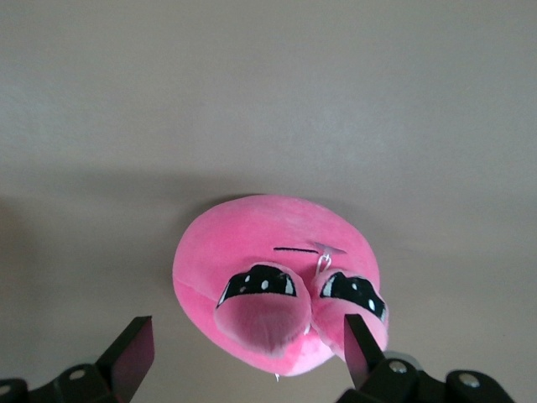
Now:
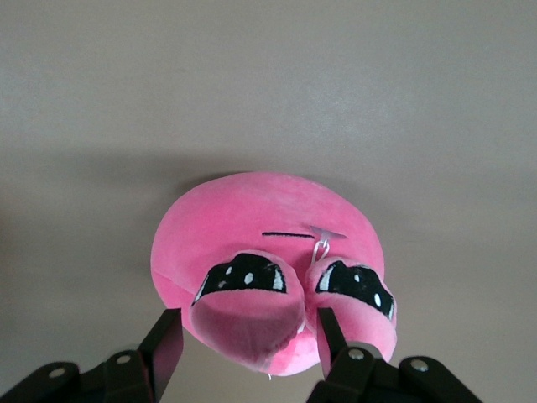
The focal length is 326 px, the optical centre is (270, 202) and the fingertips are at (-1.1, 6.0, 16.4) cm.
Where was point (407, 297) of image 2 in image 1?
[399, 304]
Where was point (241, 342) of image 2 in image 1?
[260, 335]
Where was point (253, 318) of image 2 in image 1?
[270, 316]
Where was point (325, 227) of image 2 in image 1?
[328, 244]
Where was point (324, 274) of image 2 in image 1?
[327, 283]
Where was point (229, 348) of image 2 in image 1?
[250, 340]
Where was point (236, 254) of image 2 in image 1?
[252, 265]
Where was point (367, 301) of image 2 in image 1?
[363, 305]
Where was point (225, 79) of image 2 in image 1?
[239, 112]
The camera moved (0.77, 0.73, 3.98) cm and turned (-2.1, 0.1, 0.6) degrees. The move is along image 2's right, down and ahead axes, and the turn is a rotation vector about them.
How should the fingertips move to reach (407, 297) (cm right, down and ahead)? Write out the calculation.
Same point in image 1: (399, 304)
Lens distortion: small
Corrected for the turn = (399, 304) rotated by (2.1, -0.1, -0.6) degrees = (398, 290)
Shift in x = 398 − 407 = -9 px, too small to triangulate
Estimated depth ≈ 35.5 cm
Right of the camera ≈ 15.1 cm
Down from the camera ≈ 10.4 cm
From the fingertips = (right, down, depth) − fingertips = (15.1, 10.4, 35.5) − (-1.1, 6.0, 16.4) = (16.2, 4.4, 19.1) cm
Would closing now pinch that exact spot? no
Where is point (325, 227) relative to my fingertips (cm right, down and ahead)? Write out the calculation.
Same point in image 1: (328, 244)
Lens distortion: small
Corrected for the turn = (328, 244) rotated by (2.1, -0.1, -0.6) degrees = (328, 231)
Shift in y = 231 − 227 = 4 px, too small to triangulate
Estimated depth ≈ 22.2 cm
Right of the camera = (x − centre x) × depth ÷ focal length = (325 − 270) × 22.2 ÷ 326 = 3.7 cm
Down from the camera = (y − centre y) × depth ÷ focal length = (227 − 202) × 22.2 ÷ 326 = 1.7 cm
From the fingertips = (right, down, depth) − fingertips = (3.7, 1.7, 22.2) − (-1.1, 6.0, 16.4) = (4.8, -4.3, 5.8) cm
Would closing now pinch that exact spot? no
